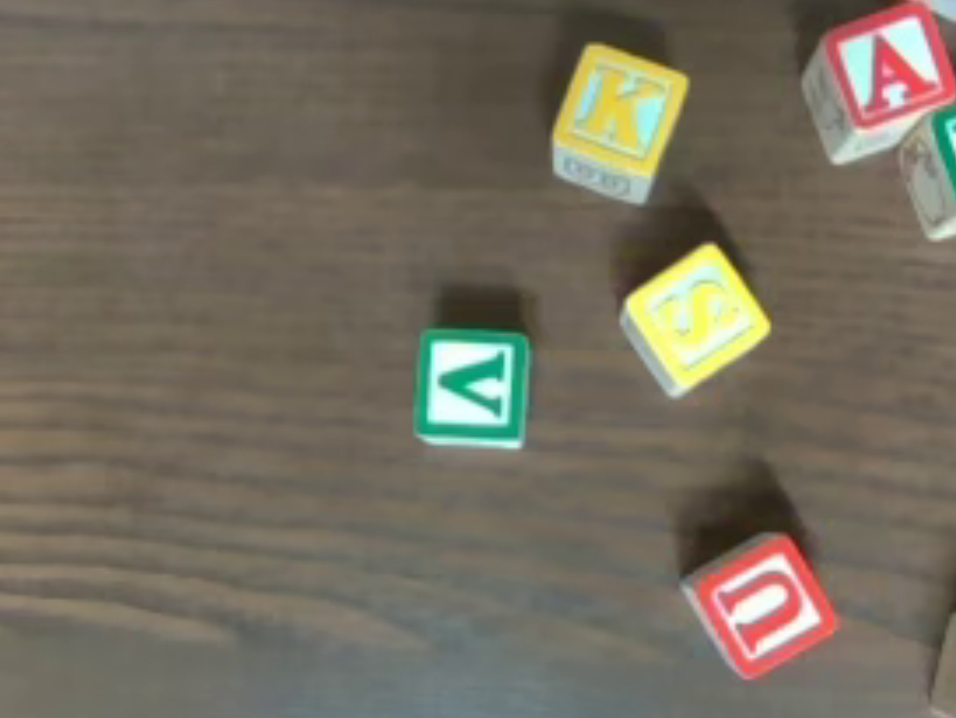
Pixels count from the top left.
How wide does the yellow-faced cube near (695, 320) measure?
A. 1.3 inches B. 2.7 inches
A.
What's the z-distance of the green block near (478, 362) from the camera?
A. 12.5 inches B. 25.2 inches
A.
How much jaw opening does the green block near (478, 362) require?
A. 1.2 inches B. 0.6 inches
A.
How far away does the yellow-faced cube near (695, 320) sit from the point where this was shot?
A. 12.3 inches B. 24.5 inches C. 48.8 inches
A.
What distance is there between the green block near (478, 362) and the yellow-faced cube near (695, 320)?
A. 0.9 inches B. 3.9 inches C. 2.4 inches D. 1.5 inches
C.
